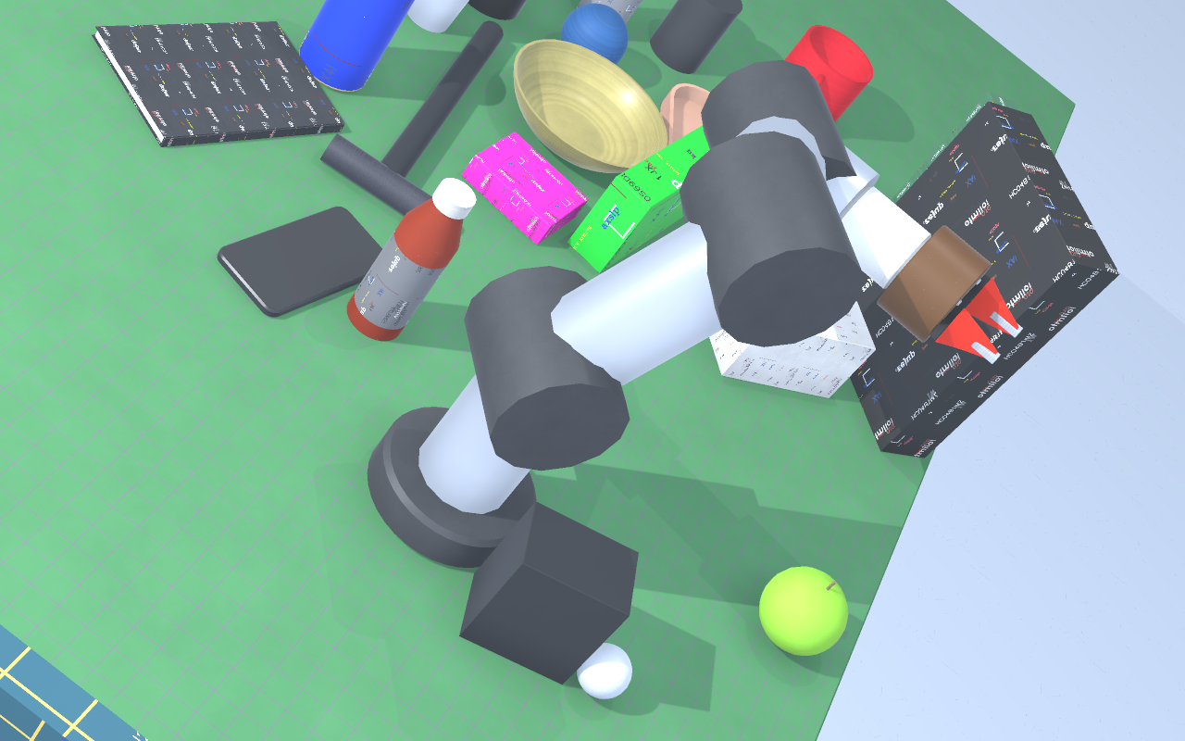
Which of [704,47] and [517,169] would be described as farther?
[704,47]

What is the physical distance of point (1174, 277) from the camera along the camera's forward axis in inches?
165.19

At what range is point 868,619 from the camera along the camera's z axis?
281.3 cm

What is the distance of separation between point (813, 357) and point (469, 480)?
0.463 m

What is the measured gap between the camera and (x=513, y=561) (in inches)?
47.39

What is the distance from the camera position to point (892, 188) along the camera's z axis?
1.979 metres

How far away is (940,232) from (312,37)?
589 mm

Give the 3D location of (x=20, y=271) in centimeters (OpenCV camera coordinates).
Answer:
(-40.5, -7.0, 124.3)

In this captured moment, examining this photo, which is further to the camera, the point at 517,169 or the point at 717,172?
the point at 517,169

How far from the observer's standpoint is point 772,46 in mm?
2045

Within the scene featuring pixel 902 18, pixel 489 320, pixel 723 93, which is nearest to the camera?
pixel 489 320

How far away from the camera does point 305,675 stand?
1.151 metres

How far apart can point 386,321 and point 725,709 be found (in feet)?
1.299

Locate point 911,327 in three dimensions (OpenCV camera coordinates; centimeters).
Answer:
(23.9, -3.2, 131.4)

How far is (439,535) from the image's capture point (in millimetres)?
1249

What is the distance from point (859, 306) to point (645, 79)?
0.352 meters

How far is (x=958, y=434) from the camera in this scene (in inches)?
129.31
